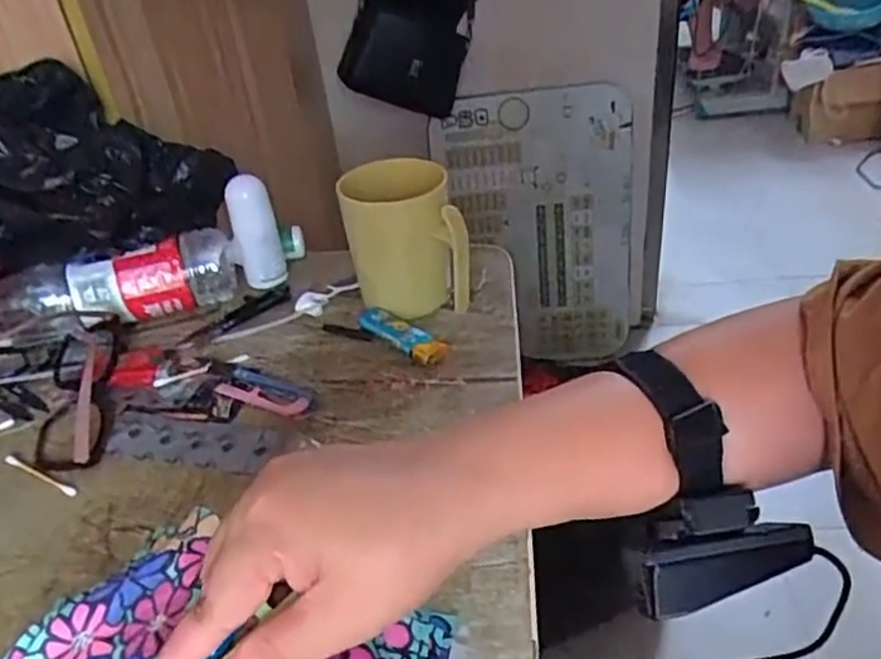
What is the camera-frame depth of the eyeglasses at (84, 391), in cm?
50.9
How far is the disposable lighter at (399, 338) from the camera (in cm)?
54.8
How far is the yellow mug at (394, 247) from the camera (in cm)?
56.9
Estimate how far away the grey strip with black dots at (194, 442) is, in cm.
47.5
